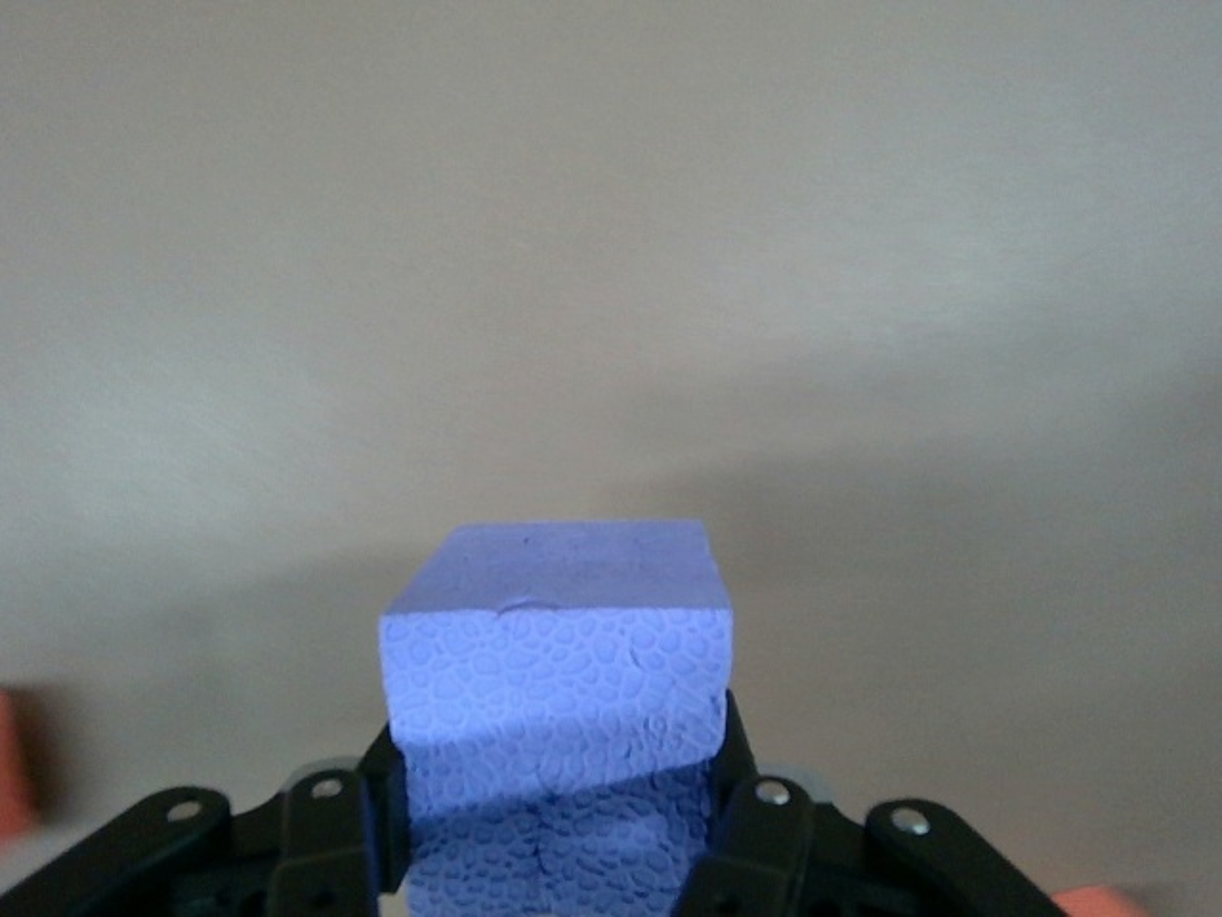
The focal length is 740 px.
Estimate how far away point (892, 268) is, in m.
0.334
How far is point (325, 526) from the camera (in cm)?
31.5
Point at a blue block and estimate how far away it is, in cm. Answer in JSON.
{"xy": [558, 650], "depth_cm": 12.3}
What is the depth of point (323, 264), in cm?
30.8
